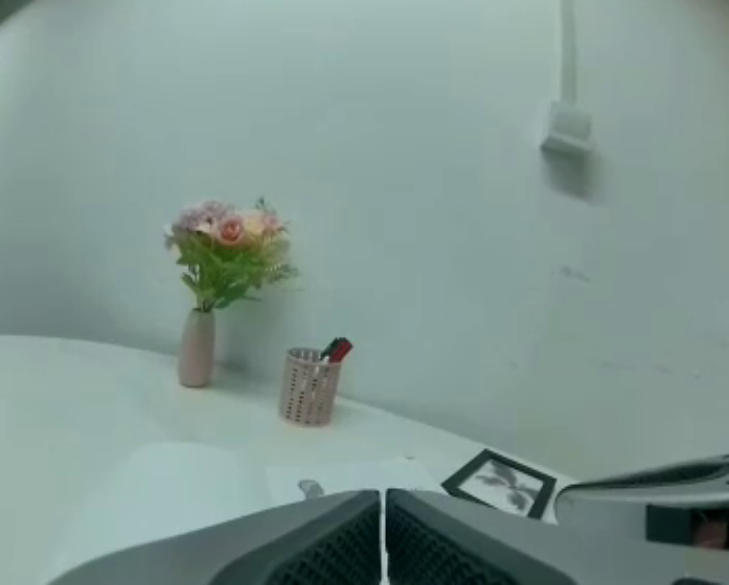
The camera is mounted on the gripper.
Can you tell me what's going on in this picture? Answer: A gripper with dark textured pads points toward a white table against a pale wall, where there is a pink vase of flowers, a pink perforated cup holding pens, and a black-framed picture lying flat.
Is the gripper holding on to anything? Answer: No, nothing visible
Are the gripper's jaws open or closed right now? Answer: Closed, or very nearly so
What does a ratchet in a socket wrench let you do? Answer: Keep turning a fastener without repositioning the wrench
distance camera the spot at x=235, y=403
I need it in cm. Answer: Around 46.2 cm.
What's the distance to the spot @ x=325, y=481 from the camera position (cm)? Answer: Around 28.1 cm.
